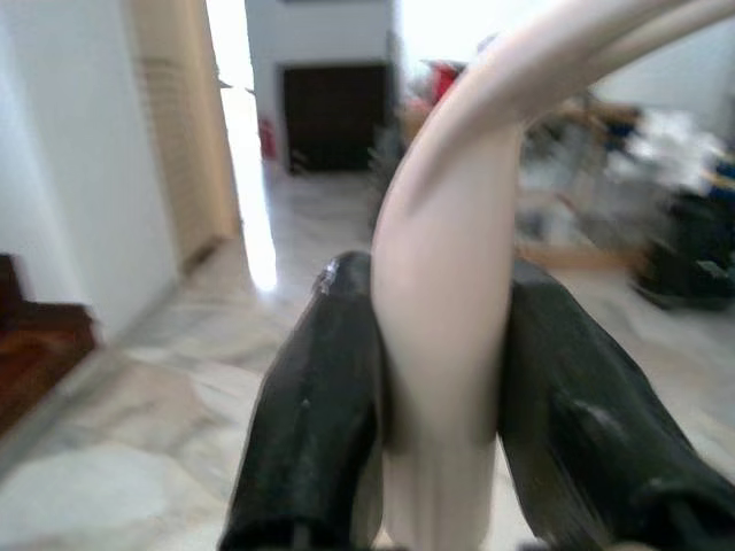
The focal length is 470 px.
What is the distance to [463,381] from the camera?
2.75 inches

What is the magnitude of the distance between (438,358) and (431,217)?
21 mm

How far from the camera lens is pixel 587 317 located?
0.069 meters

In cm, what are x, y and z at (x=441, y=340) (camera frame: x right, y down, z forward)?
(1.0, 1.1, 6.7)

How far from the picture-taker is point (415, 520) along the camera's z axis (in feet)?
0.276

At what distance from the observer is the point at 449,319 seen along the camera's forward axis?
0.066m

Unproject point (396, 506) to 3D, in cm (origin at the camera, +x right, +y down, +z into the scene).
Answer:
(0.5, 4.4, 8.4)

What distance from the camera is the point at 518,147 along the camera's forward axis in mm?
63

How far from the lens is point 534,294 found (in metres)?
0.071

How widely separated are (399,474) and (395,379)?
0.069 feet

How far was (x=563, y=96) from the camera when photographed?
63 millimetres

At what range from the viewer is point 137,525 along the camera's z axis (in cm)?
88.3

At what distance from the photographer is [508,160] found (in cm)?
6.2

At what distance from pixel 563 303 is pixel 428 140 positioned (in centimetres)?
3.2

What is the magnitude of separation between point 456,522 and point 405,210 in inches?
2.34

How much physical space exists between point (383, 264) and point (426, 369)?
0.67 inches

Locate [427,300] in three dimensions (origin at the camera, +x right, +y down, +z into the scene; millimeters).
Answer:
(8, 5, 65)
